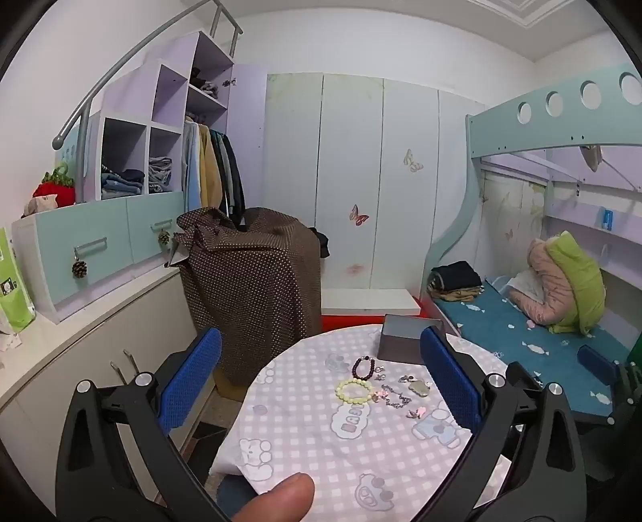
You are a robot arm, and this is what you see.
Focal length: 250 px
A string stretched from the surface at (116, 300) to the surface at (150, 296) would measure 14.6 cm.
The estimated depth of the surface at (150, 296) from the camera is 67.2 cm.
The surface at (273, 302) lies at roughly 85.9 cm from the camera.
